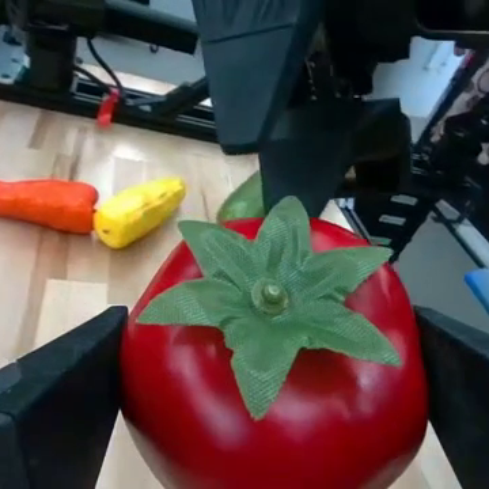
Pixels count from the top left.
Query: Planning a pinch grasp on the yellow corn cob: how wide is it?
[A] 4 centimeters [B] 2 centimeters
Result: A
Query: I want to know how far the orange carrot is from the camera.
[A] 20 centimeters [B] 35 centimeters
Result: B
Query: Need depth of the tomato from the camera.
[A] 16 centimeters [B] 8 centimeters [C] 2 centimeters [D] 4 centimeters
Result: B
